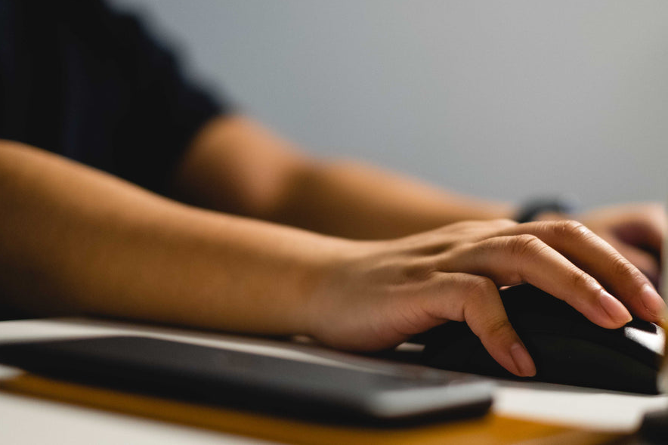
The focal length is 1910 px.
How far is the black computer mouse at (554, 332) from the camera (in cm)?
82.9
